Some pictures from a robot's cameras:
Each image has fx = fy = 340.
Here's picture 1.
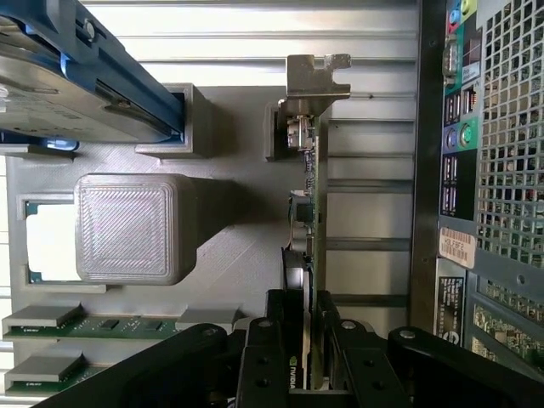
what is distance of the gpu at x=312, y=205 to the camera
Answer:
about 154 mm
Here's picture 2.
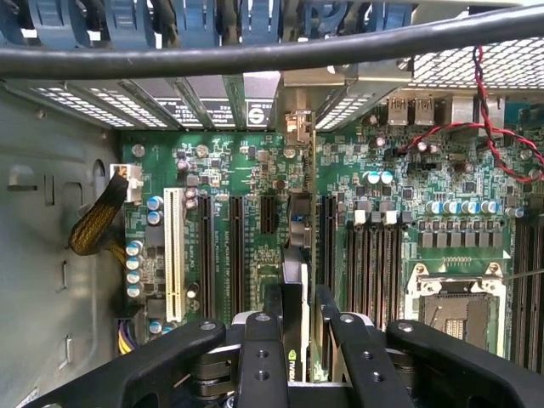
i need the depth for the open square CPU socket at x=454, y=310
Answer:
about 239 mm
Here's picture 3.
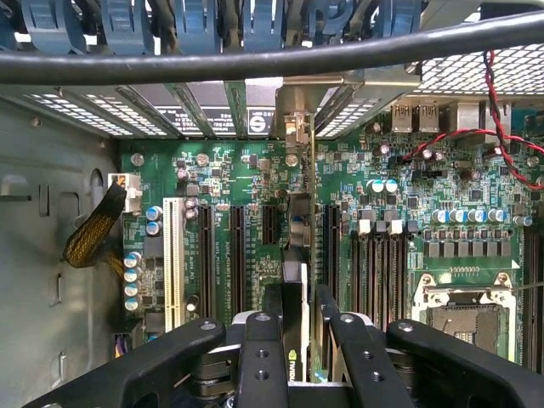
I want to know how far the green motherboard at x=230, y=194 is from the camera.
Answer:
about 222 mm
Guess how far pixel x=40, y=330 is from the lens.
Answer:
about 148 mm
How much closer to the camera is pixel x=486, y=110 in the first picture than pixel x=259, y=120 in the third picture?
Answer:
62 mm
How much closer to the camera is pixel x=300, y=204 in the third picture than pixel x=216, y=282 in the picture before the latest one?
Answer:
58 mm
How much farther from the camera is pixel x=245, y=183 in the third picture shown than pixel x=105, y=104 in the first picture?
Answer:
96 mm
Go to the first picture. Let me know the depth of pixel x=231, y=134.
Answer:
about 221 mm
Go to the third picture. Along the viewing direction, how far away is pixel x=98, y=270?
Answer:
about 201 mm
